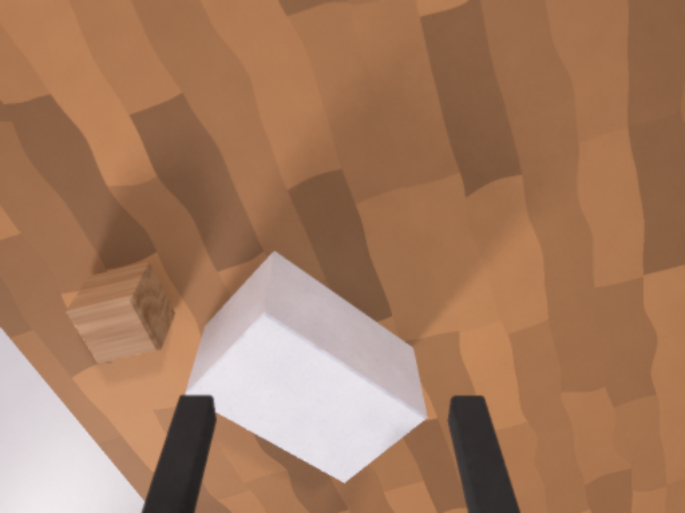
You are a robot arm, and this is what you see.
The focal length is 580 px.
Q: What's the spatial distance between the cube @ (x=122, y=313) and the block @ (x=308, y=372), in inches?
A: 2.8 in
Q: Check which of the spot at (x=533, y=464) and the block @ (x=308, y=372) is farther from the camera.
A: the spot at (x=533, y=464)
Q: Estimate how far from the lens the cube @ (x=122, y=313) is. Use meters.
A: 0.209 m
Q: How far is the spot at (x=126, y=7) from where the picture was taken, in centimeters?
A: 18.1 cm
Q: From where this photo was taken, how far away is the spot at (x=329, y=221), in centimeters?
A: 22.1 cm
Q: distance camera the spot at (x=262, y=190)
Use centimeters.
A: 21.4 cm
